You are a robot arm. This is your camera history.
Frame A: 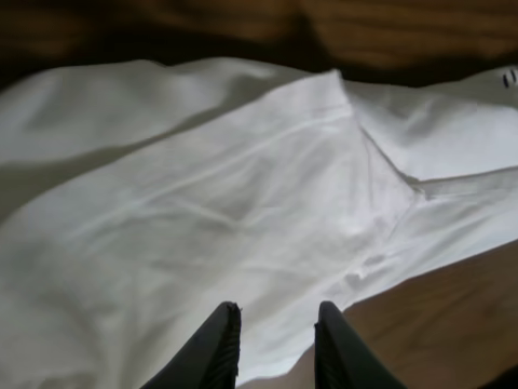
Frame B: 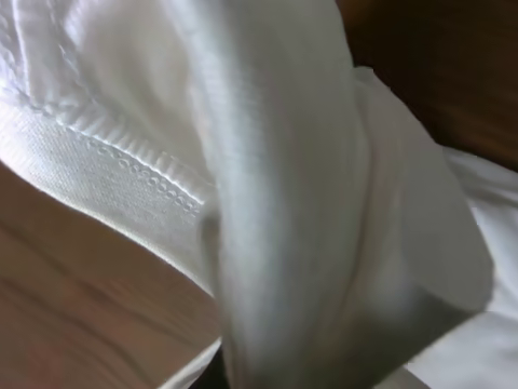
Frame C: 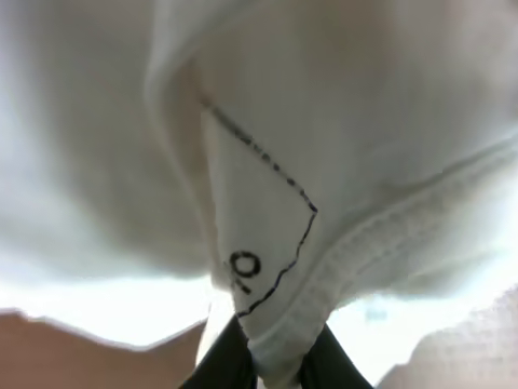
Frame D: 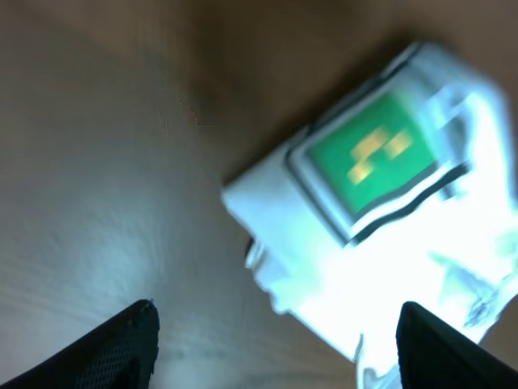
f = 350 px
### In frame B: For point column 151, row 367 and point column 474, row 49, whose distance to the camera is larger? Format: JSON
{"value": "point column 151, row 367"}

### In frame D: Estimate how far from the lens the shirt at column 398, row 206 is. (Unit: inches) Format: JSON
{"value_in": 8.5}

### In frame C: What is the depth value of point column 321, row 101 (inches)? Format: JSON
{"value_in": 4.4}

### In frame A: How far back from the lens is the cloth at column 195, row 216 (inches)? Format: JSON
{"value_in": 6.7}

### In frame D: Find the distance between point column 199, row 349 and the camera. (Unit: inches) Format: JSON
{"value_in": 10.5}

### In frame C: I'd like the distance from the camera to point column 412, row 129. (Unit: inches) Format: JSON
{"value_in": 4.4}

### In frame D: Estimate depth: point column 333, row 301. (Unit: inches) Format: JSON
{"value_in": 10.3}

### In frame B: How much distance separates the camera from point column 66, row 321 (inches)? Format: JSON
{"value_in": 14.7}

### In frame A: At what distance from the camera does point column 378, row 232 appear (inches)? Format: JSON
{"value_in": 8.6}

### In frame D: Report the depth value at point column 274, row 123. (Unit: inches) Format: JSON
{"value_in": 9.6}

